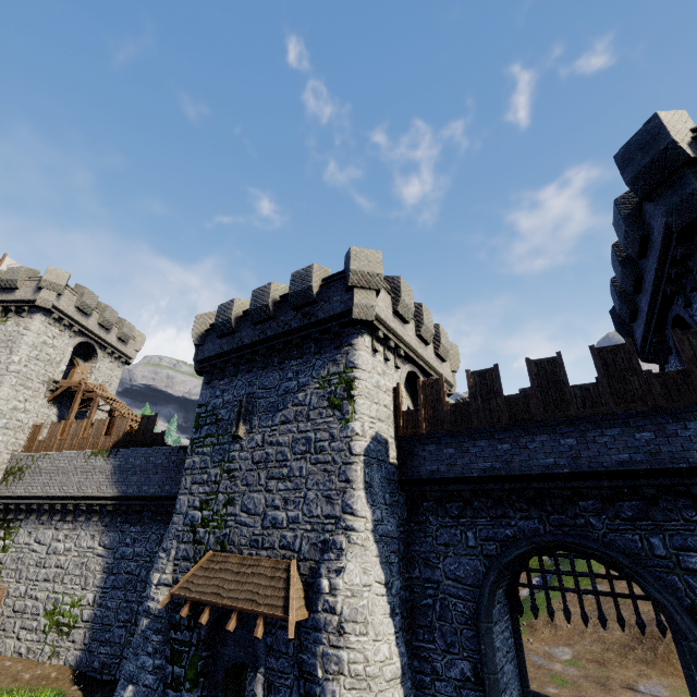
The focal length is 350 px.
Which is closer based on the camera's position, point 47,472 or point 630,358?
point 630,358

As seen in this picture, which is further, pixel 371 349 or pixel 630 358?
pixel 371 349

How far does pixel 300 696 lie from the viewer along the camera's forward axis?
960 cm

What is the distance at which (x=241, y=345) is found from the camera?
16609 mm

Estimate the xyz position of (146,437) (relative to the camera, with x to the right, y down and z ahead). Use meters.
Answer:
(-12.21, 5.36, 21.06)

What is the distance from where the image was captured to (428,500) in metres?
12.9

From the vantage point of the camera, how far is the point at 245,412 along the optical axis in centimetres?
1529

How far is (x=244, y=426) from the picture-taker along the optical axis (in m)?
15.0

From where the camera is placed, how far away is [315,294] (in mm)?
14648

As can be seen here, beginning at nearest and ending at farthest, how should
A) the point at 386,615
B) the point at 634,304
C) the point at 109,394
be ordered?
the point at 386,615, the point at 634,304, the point at 109,394

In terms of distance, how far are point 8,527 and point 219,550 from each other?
59.1 feet

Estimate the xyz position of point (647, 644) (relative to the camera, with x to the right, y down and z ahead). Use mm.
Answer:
(17666, 17473, 20594)

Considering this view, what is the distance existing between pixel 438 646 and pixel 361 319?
435 inches

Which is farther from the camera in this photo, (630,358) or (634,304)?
(634,304)

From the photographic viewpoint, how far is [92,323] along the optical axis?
1157 inches

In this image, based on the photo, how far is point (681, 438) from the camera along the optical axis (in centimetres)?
945

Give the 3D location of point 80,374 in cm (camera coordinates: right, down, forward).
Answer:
(-2287, 218, 2969)

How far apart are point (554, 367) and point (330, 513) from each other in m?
8.81

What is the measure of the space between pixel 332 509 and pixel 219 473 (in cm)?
614

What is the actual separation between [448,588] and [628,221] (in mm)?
13406

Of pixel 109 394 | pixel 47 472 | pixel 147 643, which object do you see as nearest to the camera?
pixel 147 643

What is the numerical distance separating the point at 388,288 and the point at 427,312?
11.2 feet

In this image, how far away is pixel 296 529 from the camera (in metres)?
11.7
